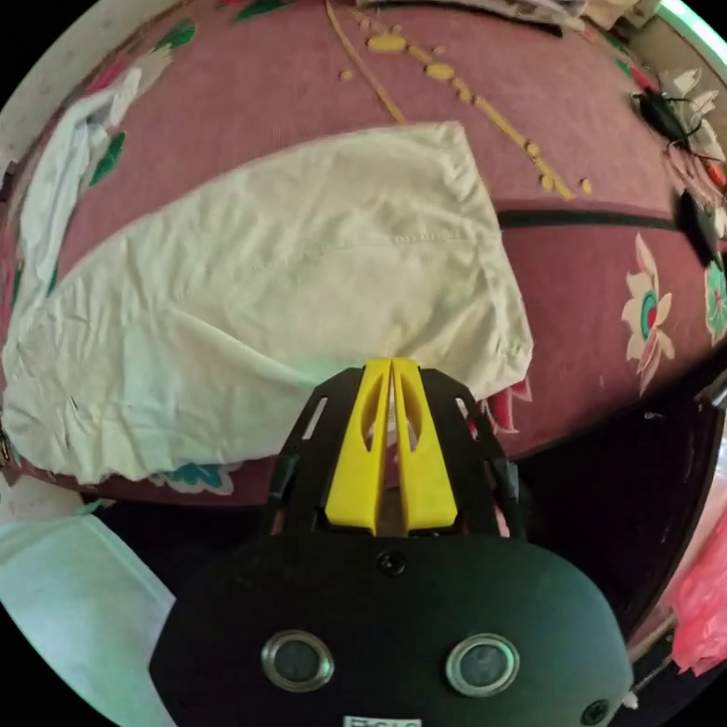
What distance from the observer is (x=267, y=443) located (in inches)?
10.23

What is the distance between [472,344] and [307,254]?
173mm

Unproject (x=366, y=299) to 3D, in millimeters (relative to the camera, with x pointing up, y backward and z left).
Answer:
(57, -225, -2)

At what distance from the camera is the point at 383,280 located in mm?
222

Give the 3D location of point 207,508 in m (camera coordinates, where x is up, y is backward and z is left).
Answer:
(-0.210, -0.311, 0.235)

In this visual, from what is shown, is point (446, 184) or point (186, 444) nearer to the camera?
point (446, 184)

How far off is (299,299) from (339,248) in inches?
2.30

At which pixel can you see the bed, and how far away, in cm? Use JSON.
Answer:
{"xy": [591, 284], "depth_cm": 23.3}

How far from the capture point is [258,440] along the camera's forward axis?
0.260 m

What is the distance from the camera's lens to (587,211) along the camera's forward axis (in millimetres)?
220

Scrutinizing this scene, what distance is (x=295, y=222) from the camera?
8.95 inches

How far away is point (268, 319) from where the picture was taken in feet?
0.795

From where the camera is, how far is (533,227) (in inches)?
9.15

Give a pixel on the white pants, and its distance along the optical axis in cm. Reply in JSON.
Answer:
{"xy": [257, 274], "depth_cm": 23.9}

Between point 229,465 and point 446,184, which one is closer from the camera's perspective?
point 446,184

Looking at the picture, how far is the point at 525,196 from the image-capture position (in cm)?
22.8

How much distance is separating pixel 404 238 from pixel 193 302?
235 millimetres

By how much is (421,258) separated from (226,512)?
1.326 feet
